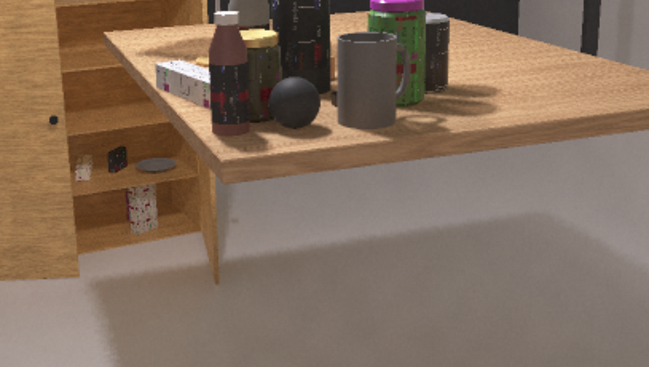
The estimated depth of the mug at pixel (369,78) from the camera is 112 centimeters.
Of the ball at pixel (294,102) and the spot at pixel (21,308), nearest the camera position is the ball at pixel (294,102).
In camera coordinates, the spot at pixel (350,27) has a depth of 190 centimeters.
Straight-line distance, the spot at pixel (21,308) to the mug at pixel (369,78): 176 centimeters.
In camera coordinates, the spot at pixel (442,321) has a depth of 249 centimeters.
